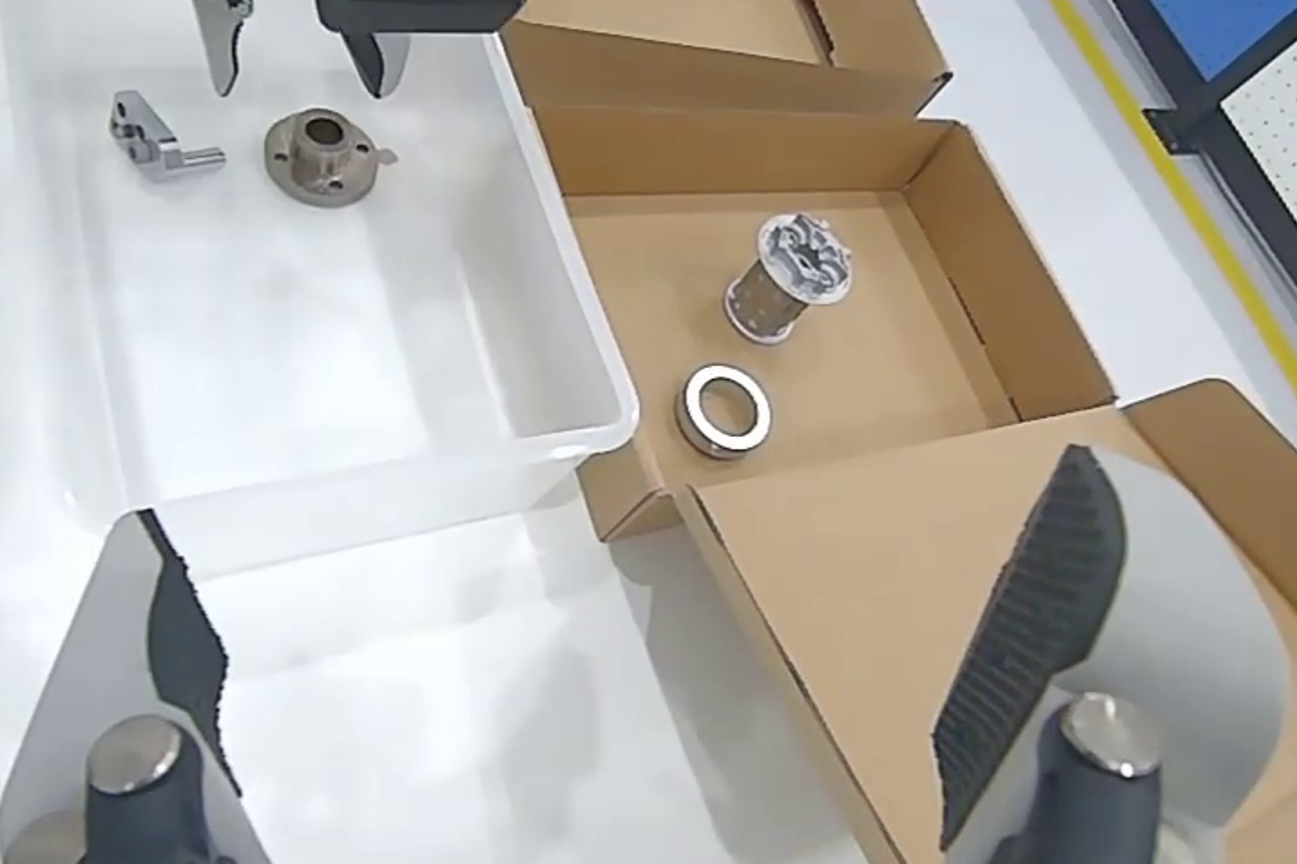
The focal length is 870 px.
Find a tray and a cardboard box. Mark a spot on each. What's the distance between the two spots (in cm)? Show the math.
Tray: pixel (270, 372), depth ≈ 38.3 cm
Cardboard box: pixel (930, 404), depth ≈ 54.0 cm
Difference in the image plane ≈ 34.2 cm
Depth difference = 54.0 - 38.3 = 15.7 cm
Straight-line distance = √(difference in the image plane² + depth difference²) = √(34.2² + 15.7²) = 37.6 cm
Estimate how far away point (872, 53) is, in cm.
64.0
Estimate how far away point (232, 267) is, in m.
0.397
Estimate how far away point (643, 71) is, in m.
0.524
